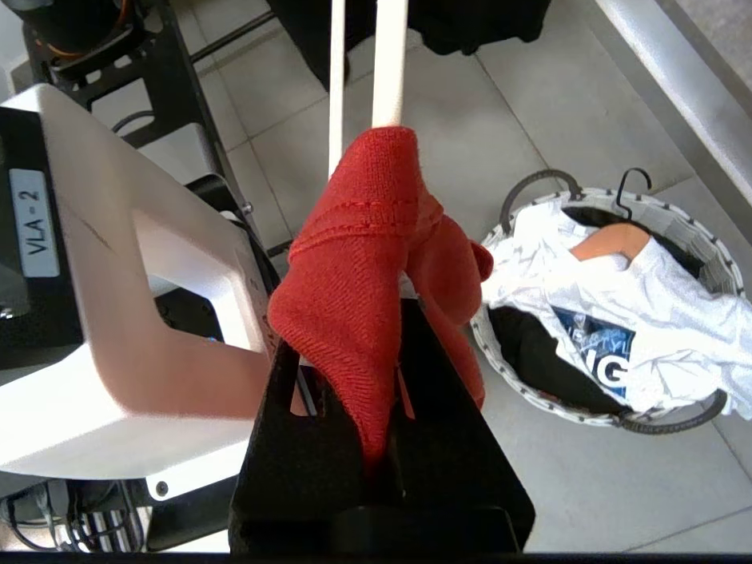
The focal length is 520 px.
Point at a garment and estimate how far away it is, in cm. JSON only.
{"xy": [670, 341], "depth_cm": 69.0}
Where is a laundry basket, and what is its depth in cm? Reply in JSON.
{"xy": [658, 215], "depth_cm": 78.1}
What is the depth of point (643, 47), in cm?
105.7
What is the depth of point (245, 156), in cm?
139.6
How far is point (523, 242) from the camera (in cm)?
80.9
